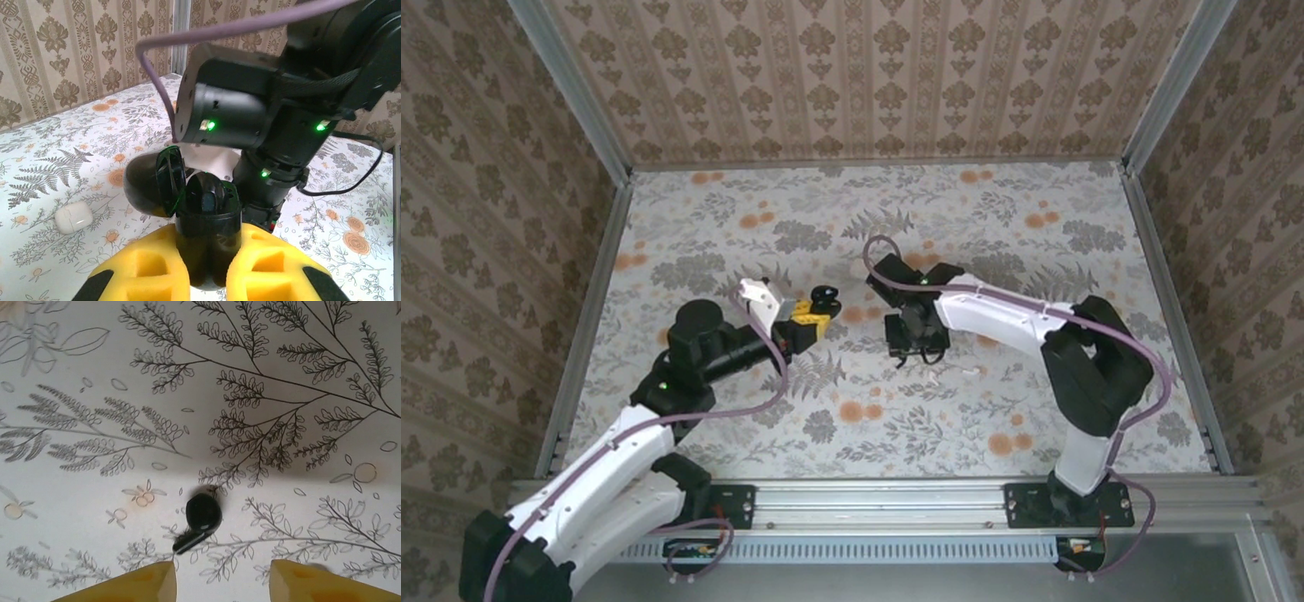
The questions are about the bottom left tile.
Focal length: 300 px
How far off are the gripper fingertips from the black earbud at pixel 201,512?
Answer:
About 3.6 cm from the black earbud at pixel 201,512.
